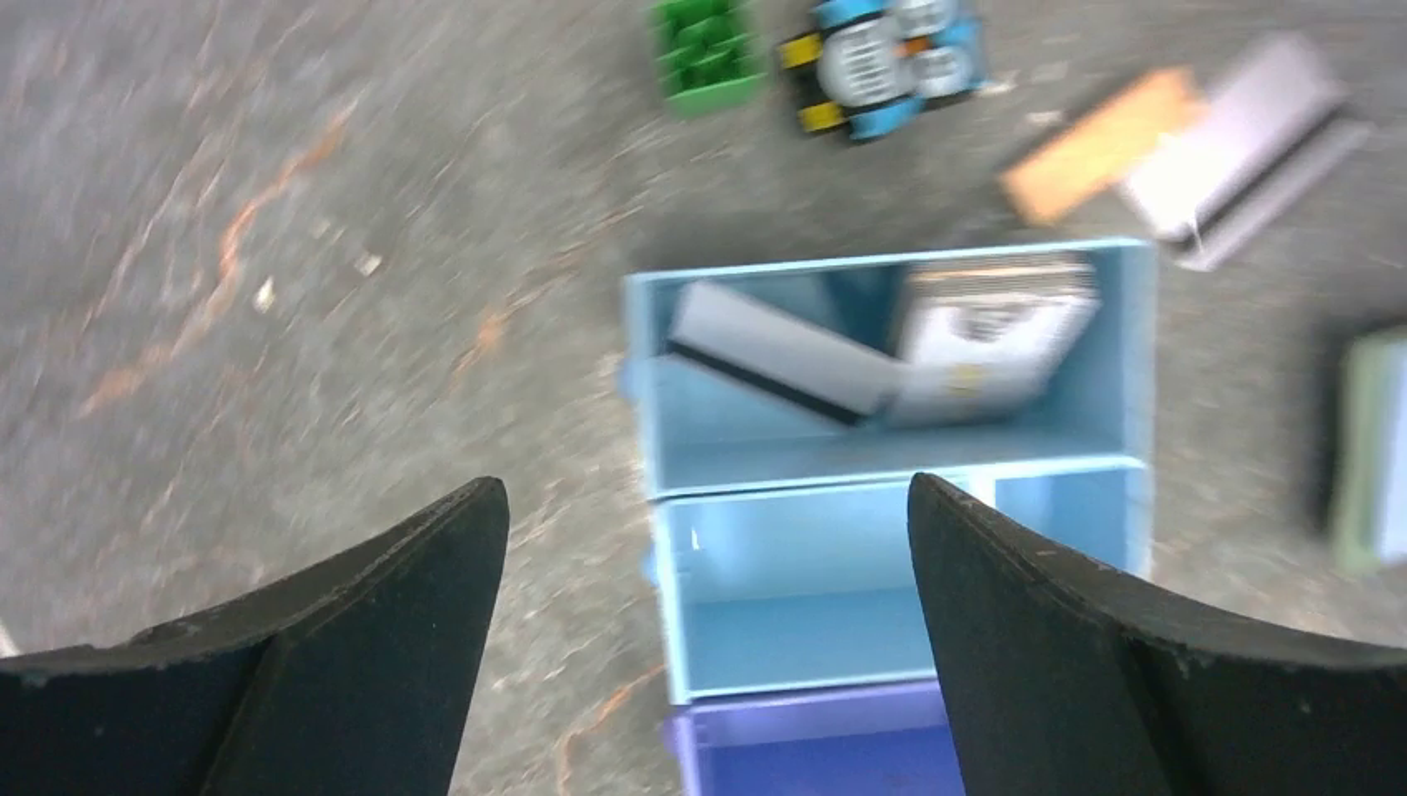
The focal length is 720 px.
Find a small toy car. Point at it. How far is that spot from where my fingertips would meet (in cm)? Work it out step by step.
Where the fingertips would meet: pixel (705, 490), depth ≈ 14.9 cm
Small toy car: pixel (886, 62), depth ≈ 27.0 cm
Ahead = object depth − fingertip depth = 27.0 − 14.9 = 12.1 cm
Right of the fingertips ≈ 6.7 cm
Down from the fingertips ≈ -14.7 cm
Total distance = √(ahead² + right² + down²) = √(12.1² + 6.7² + (-14.7)²) = 20.2 cm
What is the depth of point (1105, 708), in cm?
7.4
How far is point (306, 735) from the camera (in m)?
0.074
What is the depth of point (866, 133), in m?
0.277
